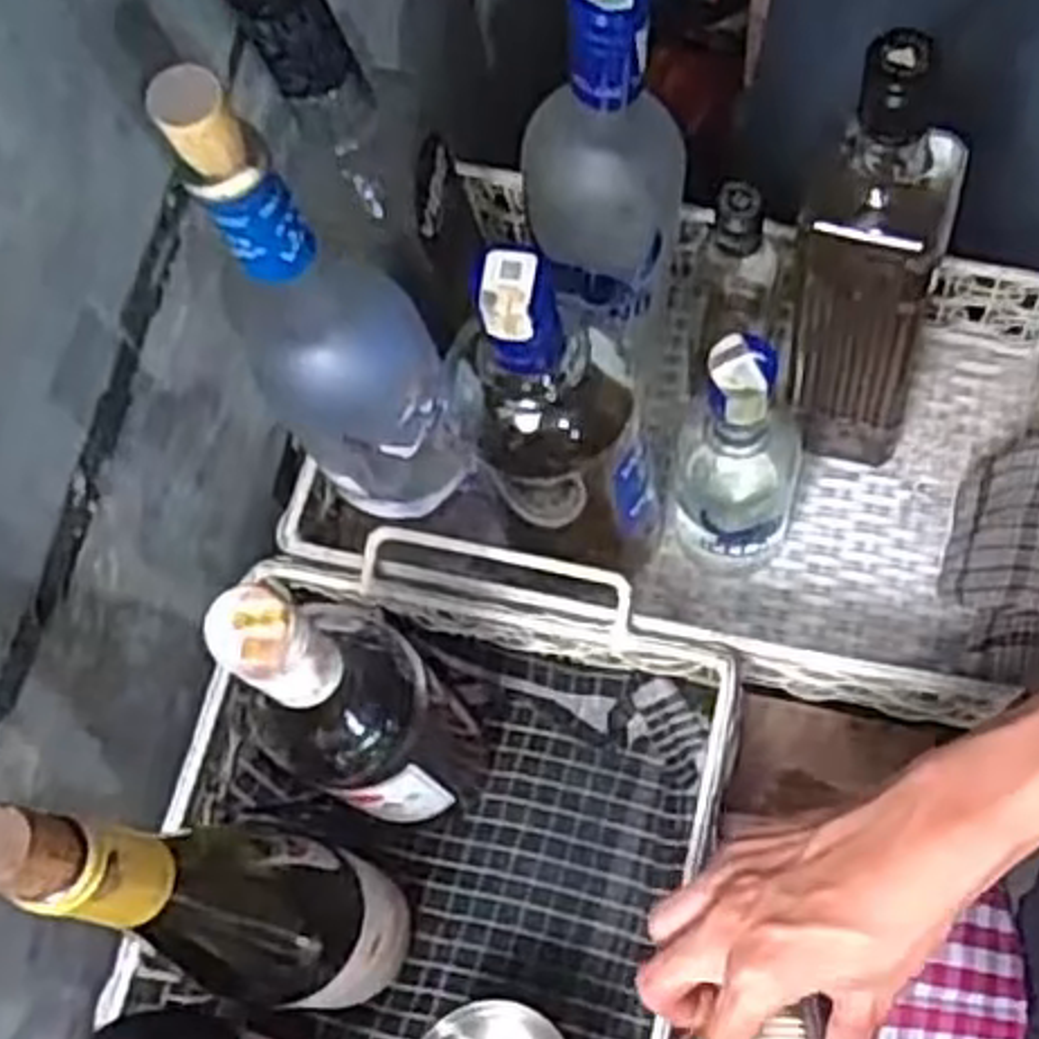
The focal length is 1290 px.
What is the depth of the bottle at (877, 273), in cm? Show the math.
Endpoints: (924, 33), (814, 456)
Actual size ≈ 20.9 cm
Size in the image = √((924 - 814)² + (456 - 33)²) = 437 px
Distance = focal length × actual size / size in the image = 1290 × 20.9 / 437 = 61.7 cm
